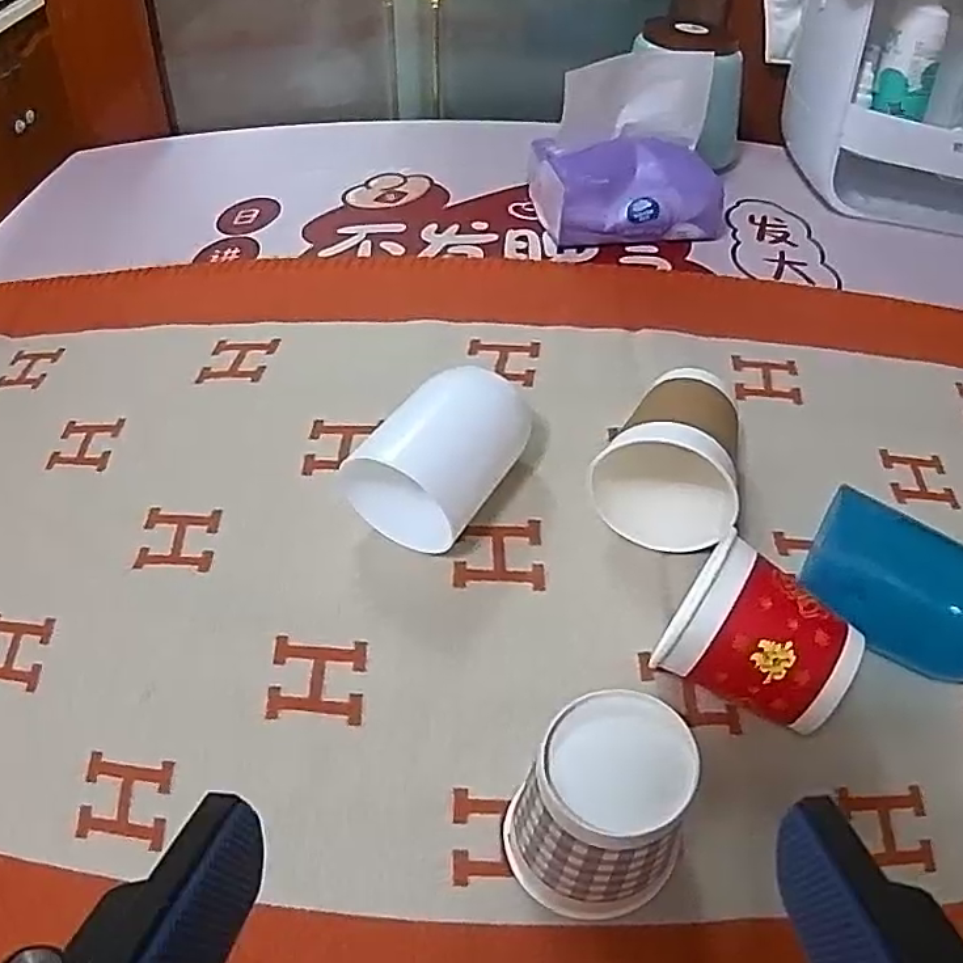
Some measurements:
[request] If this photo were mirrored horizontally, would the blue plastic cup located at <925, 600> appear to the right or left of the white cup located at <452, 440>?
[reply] Left
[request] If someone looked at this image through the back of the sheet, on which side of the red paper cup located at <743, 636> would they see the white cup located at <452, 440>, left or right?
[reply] Right
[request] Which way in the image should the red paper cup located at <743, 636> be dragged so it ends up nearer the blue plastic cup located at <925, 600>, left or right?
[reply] Right
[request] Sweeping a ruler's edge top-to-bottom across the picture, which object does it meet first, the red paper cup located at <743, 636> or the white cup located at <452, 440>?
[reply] The white cup
